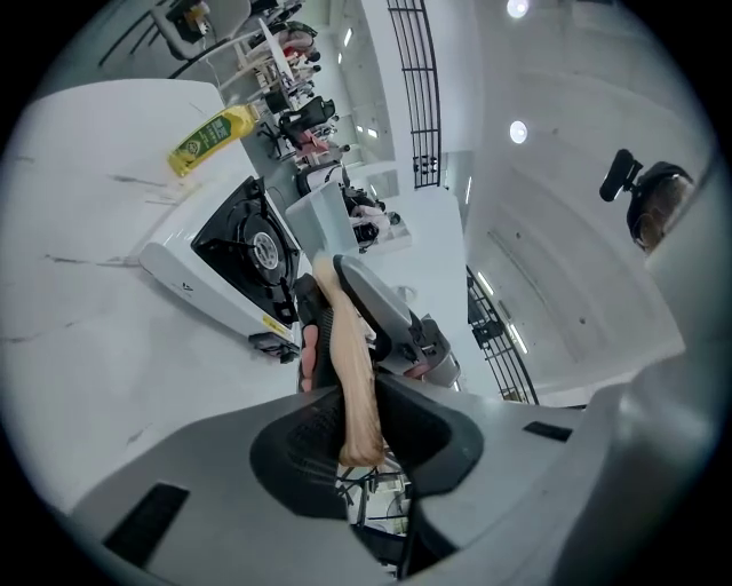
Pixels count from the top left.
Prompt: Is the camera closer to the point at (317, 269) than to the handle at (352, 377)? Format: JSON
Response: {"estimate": false}

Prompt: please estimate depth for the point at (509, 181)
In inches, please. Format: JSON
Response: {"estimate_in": 134.6}

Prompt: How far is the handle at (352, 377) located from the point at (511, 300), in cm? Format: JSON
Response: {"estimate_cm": 657.8}

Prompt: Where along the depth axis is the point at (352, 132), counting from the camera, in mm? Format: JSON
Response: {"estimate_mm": 3710}

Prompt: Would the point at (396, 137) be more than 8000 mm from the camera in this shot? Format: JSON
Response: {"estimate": false}

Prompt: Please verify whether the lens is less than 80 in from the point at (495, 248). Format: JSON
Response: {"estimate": false}

